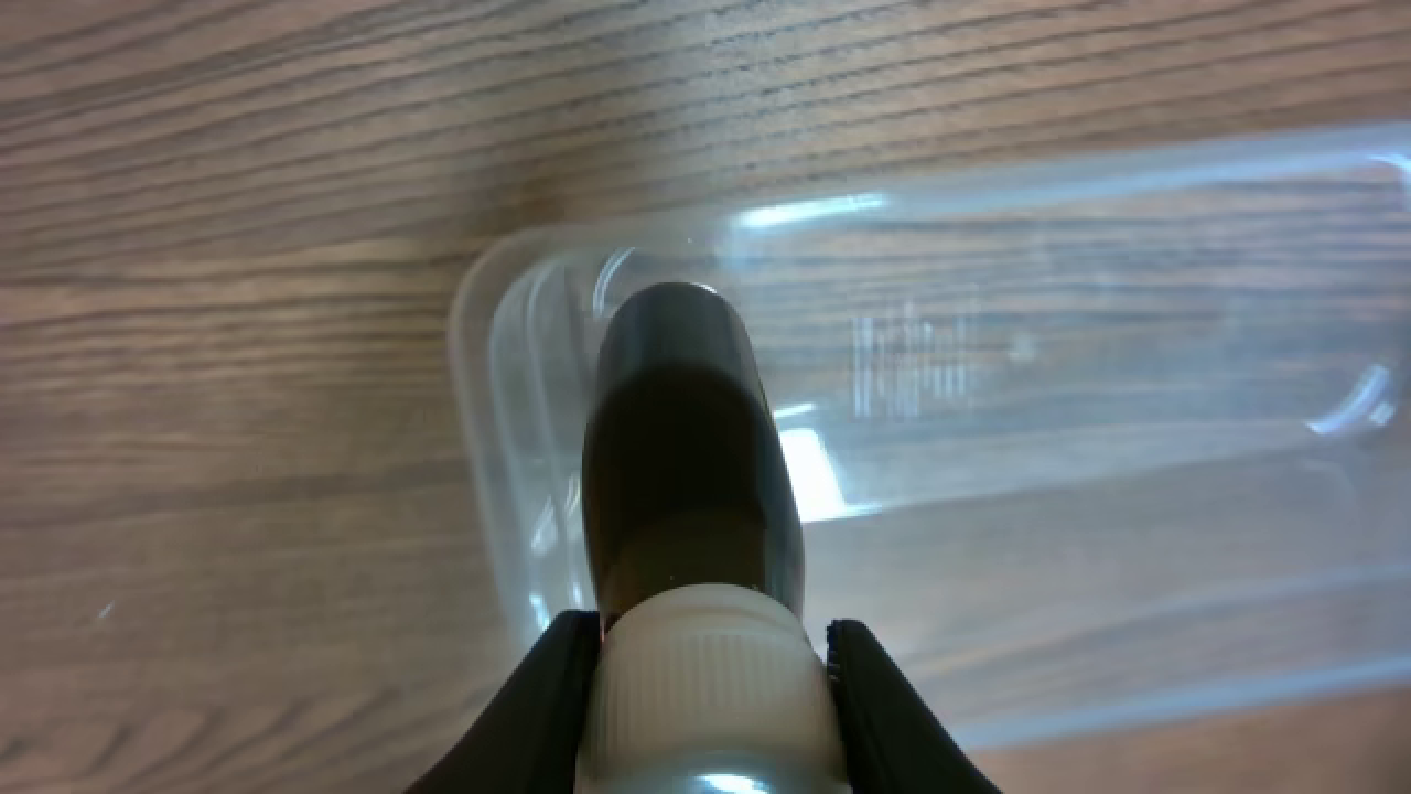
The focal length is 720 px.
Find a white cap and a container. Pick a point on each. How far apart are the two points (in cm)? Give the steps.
White cap: pixel (708, 680), depth: about 7.1 cm
Container: pixel (1085, 342), depth: about 24.8 cm
Offset in the image plane: about 14.0 cm
Depth offset = 24.8 - 7.1 = 17.7 cm
Distance = sqrt(offset in the image plane^2 + depth offset^2) = sqrt(14.0^2 + 17.7^2) = 22.6 cm
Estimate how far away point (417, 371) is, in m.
0.228
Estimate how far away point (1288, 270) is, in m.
0.247
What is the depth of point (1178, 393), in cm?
25.9
